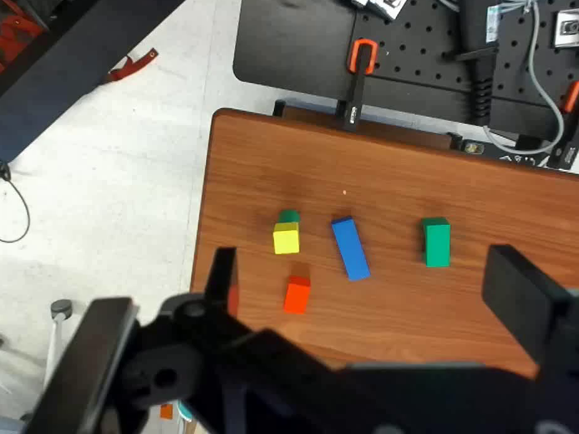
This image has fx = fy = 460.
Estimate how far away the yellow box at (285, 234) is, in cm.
56.4
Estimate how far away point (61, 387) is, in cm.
8.7
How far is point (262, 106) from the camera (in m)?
1.337
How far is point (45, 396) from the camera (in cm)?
8.5
